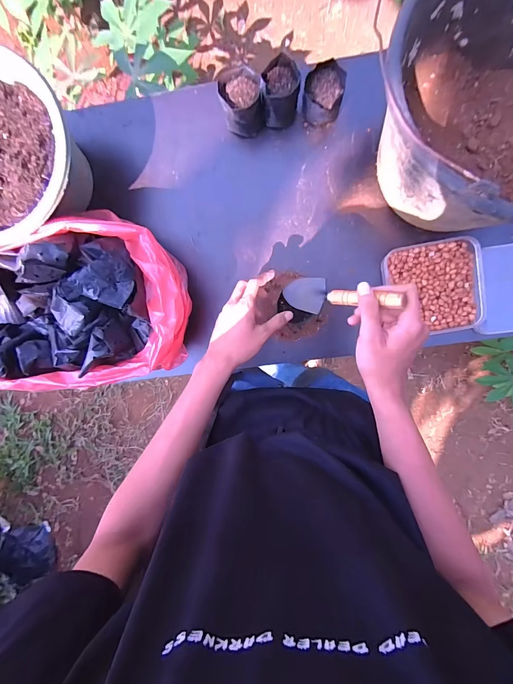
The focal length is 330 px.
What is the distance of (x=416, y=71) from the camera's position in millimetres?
470

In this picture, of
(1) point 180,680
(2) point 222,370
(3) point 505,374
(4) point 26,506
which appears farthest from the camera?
(4) point 26,506

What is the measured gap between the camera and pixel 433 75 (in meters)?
0.470

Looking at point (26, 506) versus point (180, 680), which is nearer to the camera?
point (180, 680)

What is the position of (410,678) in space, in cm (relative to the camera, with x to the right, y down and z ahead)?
(8.1, 17.6, 17.5)

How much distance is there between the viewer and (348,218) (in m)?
0.580

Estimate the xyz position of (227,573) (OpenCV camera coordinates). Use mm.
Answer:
(-19, 154, 222)

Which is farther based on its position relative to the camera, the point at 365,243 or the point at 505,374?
the point at 505,374

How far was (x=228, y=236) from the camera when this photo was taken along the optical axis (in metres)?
0.602

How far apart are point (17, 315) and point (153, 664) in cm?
55.6

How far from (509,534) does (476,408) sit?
0.623 m

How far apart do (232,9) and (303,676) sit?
172.4cm

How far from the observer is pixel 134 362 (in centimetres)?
49.8

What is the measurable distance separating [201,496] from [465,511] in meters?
1.632

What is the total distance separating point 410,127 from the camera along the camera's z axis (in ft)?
1.164

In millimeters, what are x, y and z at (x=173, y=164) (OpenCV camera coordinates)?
(-147, -315, 588)

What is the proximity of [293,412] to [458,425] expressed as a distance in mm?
1255

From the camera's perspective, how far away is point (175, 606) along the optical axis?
0.199 meters

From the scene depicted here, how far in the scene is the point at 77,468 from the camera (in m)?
1.477

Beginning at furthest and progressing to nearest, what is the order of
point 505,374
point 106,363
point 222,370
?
1. point 505,374
2. point 106,363
3. point 222,370

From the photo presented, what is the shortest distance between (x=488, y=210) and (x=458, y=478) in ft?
4.689

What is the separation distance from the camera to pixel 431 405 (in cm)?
137.5

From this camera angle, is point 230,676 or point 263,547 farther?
point 263,547
